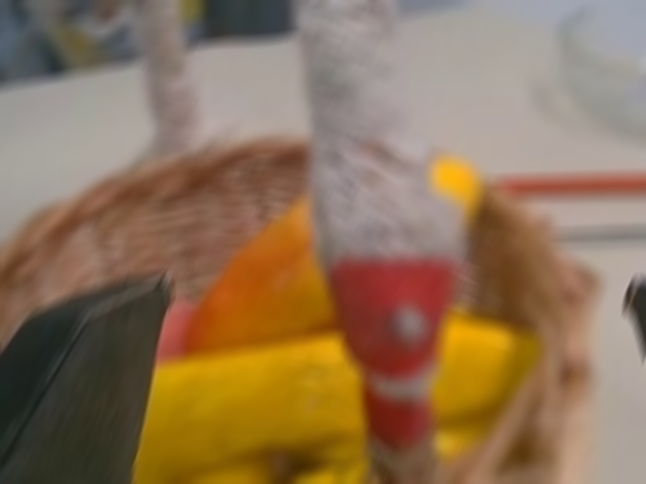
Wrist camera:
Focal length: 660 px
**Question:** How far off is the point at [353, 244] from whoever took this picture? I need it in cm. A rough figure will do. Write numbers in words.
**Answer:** Ten centimetres.

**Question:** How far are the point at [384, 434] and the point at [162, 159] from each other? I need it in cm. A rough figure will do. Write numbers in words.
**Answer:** Nineteen centimetres.

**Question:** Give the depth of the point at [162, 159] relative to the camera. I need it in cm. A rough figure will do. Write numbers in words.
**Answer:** Twenty-seven centimetres.

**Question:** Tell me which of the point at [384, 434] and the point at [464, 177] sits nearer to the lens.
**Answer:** The point at [384, 434].

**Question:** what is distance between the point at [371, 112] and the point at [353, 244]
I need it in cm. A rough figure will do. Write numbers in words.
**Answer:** Two centimetres.

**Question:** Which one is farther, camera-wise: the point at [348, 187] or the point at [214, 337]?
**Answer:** The point at [214, 337].

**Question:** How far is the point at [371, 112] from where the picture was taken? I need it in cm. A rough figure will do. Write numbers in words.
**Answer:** Ten centimetres.

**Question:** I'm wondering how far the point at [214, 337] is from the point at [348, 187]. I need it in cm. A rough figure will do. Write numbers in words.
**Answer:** Fourteen centimetres.

